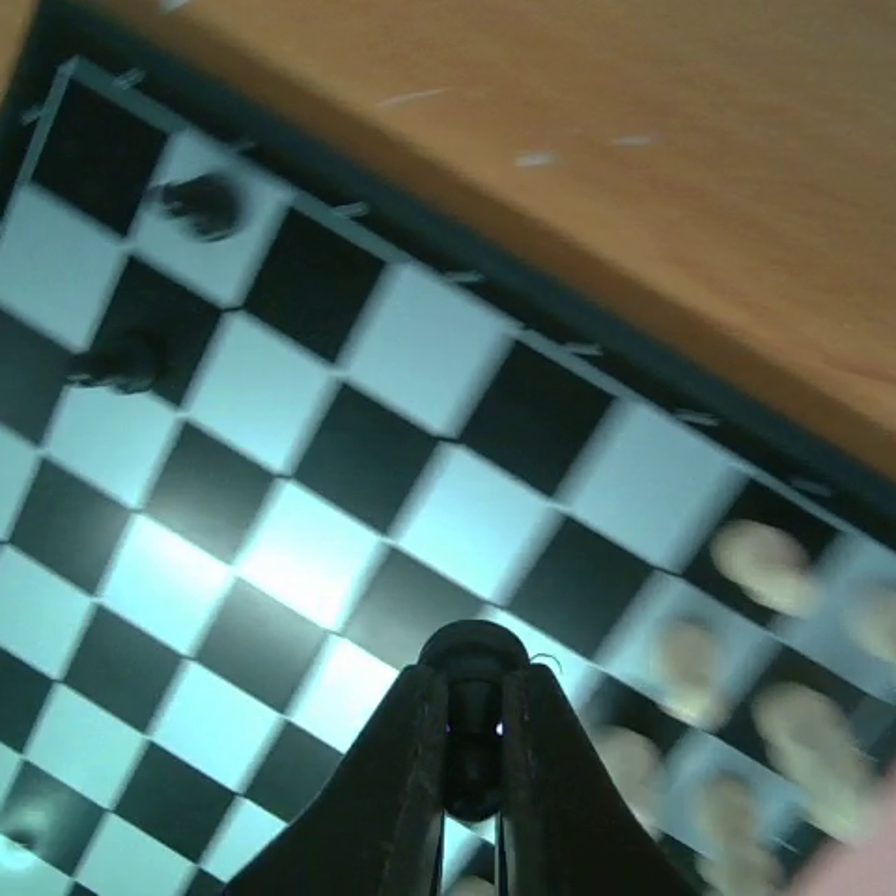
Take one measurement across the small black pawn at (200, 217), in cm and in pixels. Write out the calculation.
True size ≈ 1.4 cm
Edges: (191, 179), (206, 239)
Size in the image = √((206 − 191)² + (239 − 179)²) = 62 px
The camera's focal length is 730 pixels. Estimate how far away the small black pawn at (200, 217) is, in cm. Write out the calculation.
Distance from the camera = focal length × true size / size in the image = 730 × 1.4 / 62 = 16.5 cm
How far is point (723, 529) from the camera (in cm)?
18.0
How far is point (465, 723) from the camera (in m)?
0.090
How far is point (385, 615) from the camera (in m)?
0.196
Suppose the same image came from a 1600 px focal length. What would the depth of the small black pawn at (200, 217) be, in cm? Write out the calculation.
Distance from the camera = focal length × true size / size in the image = 1600 × 1.4 / 62 = 36.1 cm
